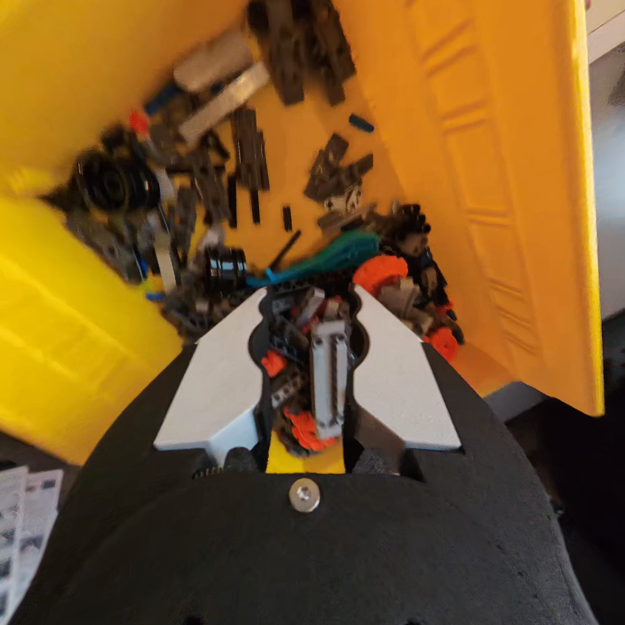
Is the long grey beam @ x=328, y=372 nearer to the point the photo was taken from than the yellow bin @ x=473, y=169?
[1] Yes
[2] No
[2] No

Of the spot at pixel x=145, y=277 and the spot at pixel x=339, y=6, which one is farther from the camera?
[1] the spot at pixel x=145, y=277
[2] the spot at pixel x=339, y=6
[1] the spot at pixel x=145, y=277

camera to the spot at pixel x=130, y=104 distance pls
[1] 2.9 centimeters
[2] 12.5 centimeters
[3] 25.9 centimeters
[4] 6.0 centimeters
[2] 12.5 centimeters

Straight-line distance, the spot at pixel x=188, y=204 to the yellow bin @ x=473, y=169?
[1] 8.8 centimeters
[2] 14.8 centimeters
[2] 14.8 centimeters

